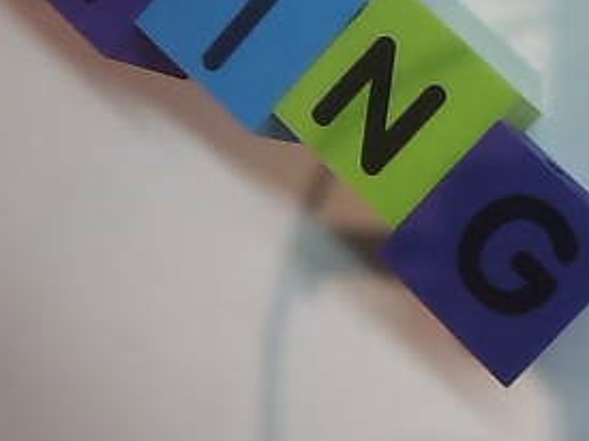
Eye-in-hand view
[request] Is the 6.8 centimetres finger gap too small to fit the purple block seen at (x=508, y=249)? Reply YES or NO.
[reply] NO
[request] which way should the purple block seen at (x=508, y=249) move sideways to be horizontally centered in the image? one word please.
[reply] left
